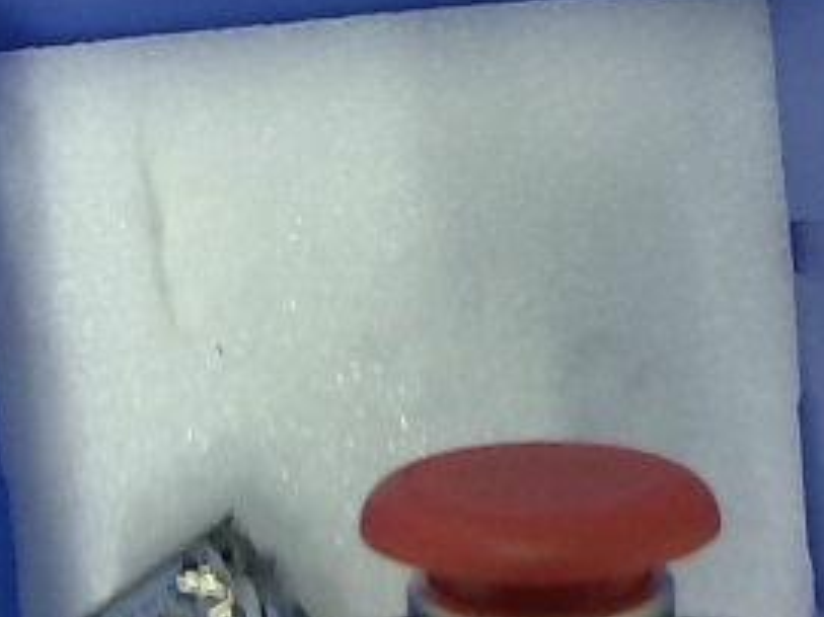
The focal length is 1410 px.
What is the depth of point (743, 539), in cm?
29.7
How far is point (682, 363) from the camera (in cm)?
29.6
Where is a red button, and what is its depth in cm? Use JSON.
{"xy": [527, 530], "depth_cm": 15.1}
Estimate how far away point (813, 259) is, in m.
0.280
